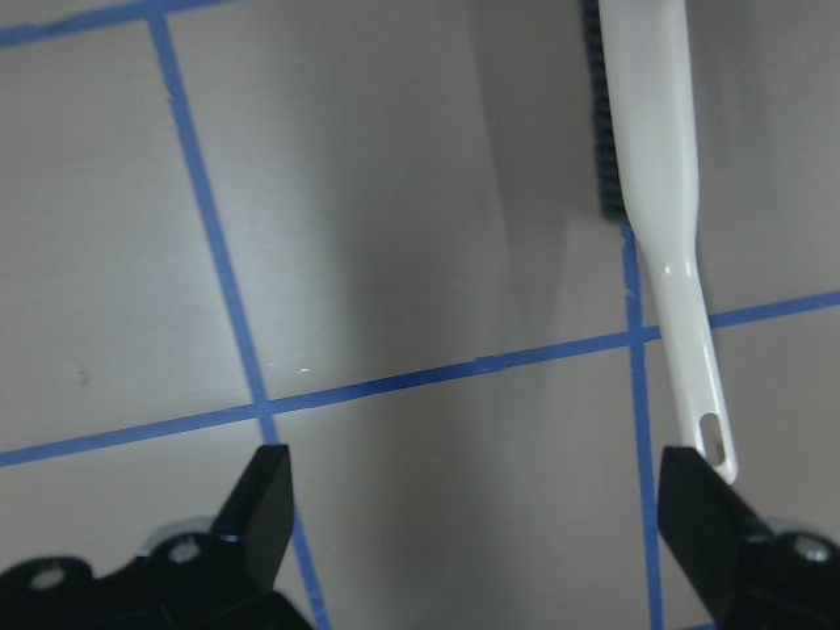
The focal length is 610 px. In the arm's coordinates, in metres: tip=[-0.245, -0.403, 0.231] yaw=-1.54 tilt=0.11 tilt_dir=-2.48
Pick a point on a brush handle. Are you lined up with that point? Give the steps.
Brush handle: pixel (670, 263)
Going straight down, the gripper lands at: (434, 273)
Offset right in the image ≈ 0.117 m
Offset up in the image ≈ 0.014 m
Image right, in the arm's axes = (cos(yaw), sin(yaw)) = (cos(-1.54), sin(-1.54)) = (0.031, -1.000)
Image up, in the arm's axes = (-sin(yaw), cos(yaw)) = (1.000, 0.031)
Move = offset right × image right + offset up × image up = 0.117 × (0.031, -1.000) + 0.014 × (1.000, 0.031) = (0.018, -0.117) m
New position = tip + move = (-0.245, -0.403) + (0.018, -0.117) = (-0.227, -0.520) m
Length of the move = √(0.018² + (-0.117)²) = 0.118 m
Lined up (within 0.02 m)? 0.118 ≥ 0.02, so no
